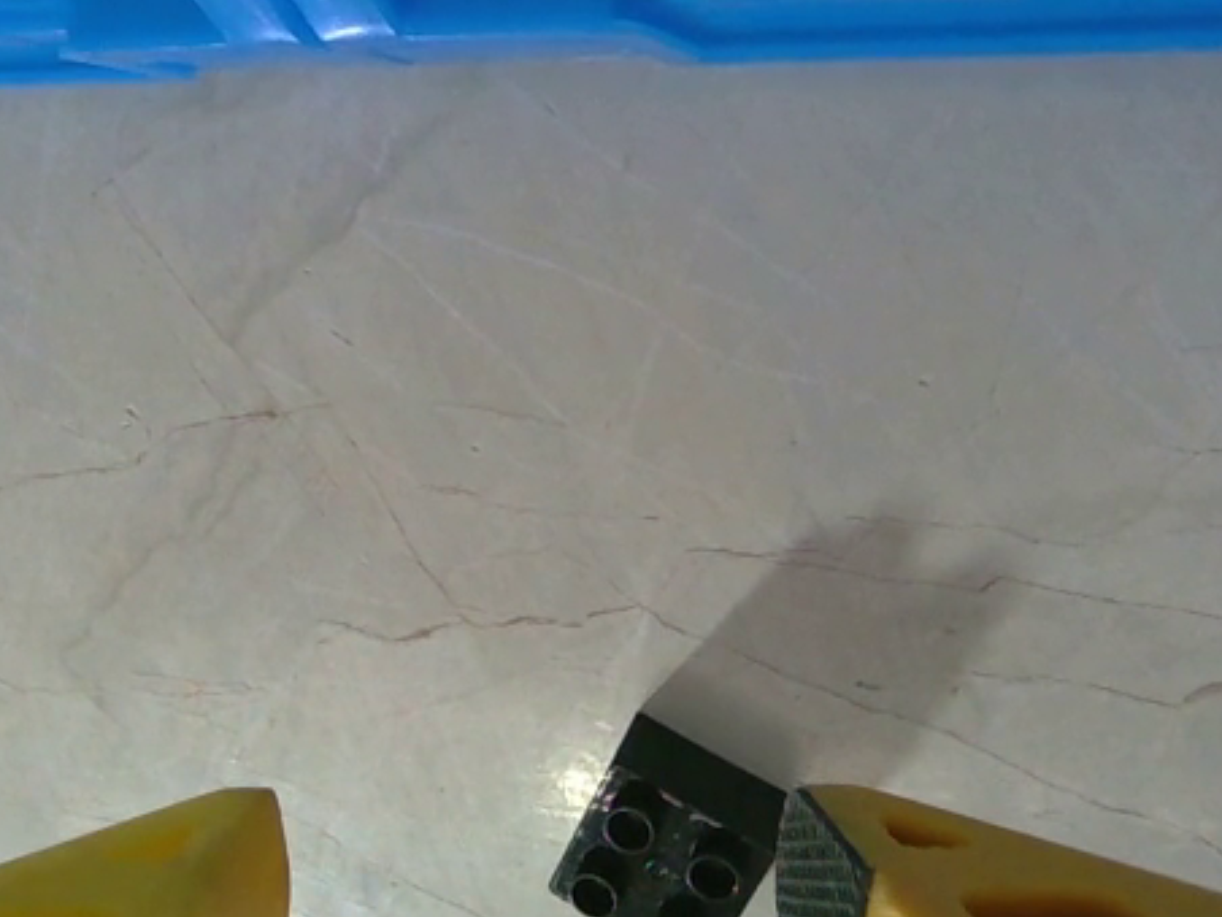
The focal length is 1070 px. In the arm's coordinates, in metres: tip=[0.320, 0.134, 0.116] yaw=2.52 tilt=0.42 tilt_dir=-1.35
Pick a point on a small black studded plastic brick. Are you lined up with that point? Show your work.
Small black studded plastic brick: pixel (671, 853)
Where the gripper would land: (714, 537)
Offset right in the picture: about -0.004 m
Offset up in the picture: about -0.053 m
Picture right, in the arm's axes = (cos(yaw), sin(yaw)) = (cos(2.52), sin(2.52)) = (-0.813, 0.582)
Picture up, in the arm's axes = (-sin(yaw), cos(yaw)) = (-0.582, -0.813)
Move = offset right * picture right + offset up * picture up = -0.004 * (-0.813, 0.582) + (-0.053) * (-0.582, -0.813) = (0.034, 0.041) m
Target = tip + move = (0.320, 0.134) + (0.034, 0.041) = (0.354, 0.175) m
Length of the move = sqrt(0.034^2 + 0.041^2) = 0.053 m
Lined up (within 0.02 m)? 0.053 >= 0.02, so no
